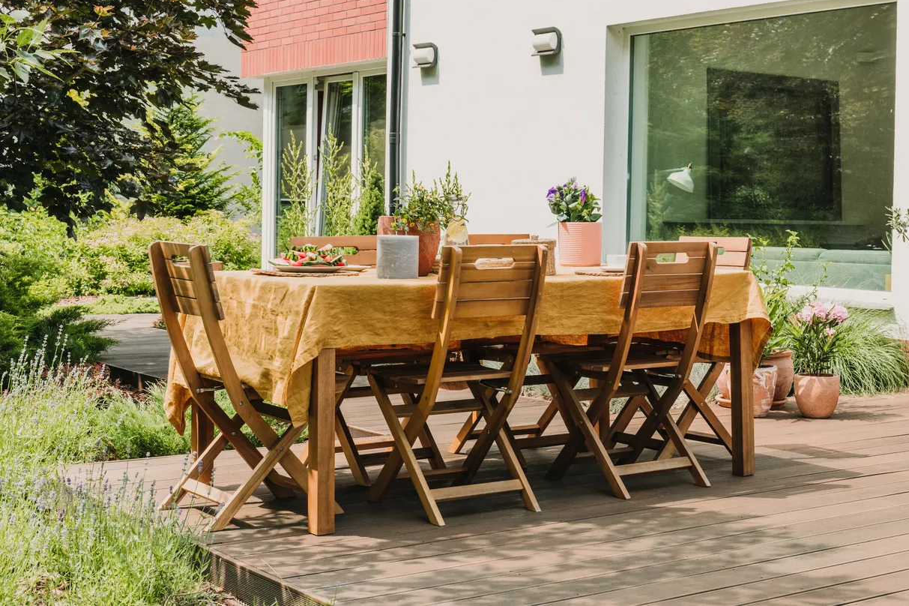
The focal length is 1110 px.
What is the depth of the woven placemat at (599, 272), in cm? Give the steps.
Opposite edges: (574, 271), (624, 272)
Real size ≈ 20.5 cm
Apparent size = √((624 − 574)² + (272 − 271)²) = 50 px
Depth = focal length × real size / apparent size = 1110 × 20.5 / 50 = 455.1 cm
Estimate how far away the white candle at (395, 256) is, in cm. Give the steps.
Opposite edges: (397, 235), (397, 278)
Real size ≈ 16.1 cm
Apparent size = 278 − 235 = 43 px
Depth = focal length × real size / apparent size = 1110 × 16.1 / 43 = 415.6 cm
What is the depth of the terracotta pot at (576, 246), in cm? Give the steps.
Opposite edges: (579, 221), (579, 266)
Real size ≈ 20.3 cm
Apparent size = 266 − 221 = 45 px
Depth = focal length × real size / apparent size = 1110 × 20.3 / 45 = 500.7 cm
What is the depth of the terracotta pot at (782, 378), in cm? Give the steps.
Opposite edges: (776, 348), (780, 404)
Real size ≈ 32.6 cm
Apparent size = √((780 − 776)² + (404 − 348)²) = 56 px
Depth = focal length × real size / apparent size = 1110 × 32.6 / 56 = 646.2 cm
